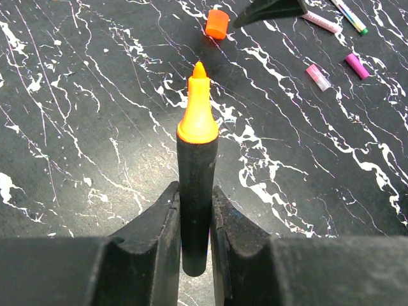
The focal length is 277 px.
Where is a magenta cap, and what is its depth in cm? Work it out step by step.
Location: (356, 65)
Endpoints: (347, 55), (366, 78)
Span in pixels = √((366 − 347)² + (78 − 55)²) = 30 px
True span ≈ 4.4 cm
Depth = focal length × true span ÷ span in pixels = 277 × 4.4 ÷ 30 = 40.6 cm
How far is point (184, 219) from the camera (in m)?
0.12
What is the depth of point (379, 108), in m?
0.40
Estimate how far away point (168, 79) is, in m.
0.32
